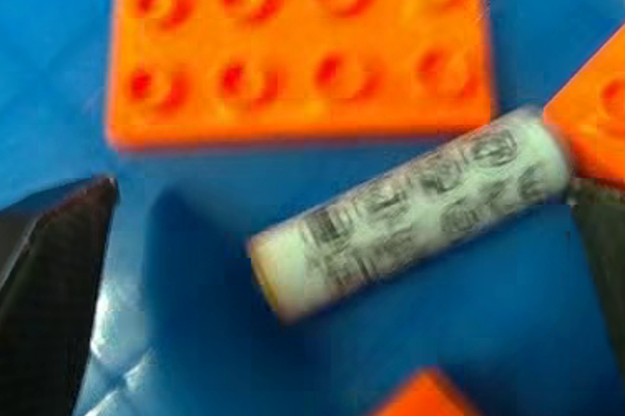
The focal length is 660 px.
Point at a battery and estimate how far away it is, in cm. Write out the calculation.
Pixel: (507, 167)
Edges: (261, 285), (561, 141)
Size in the image = √((561 - 261)² + (285 - 141)²) = 333 px
Actual size ≈ 4.9 cm
Depth = focal length · actual size / size in the image = 660 · 4.9 / 333 = 9.7 cm
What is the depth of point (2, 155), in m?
0.120
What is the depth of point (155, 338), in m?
0.106
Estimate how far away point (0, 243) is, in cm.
7.2
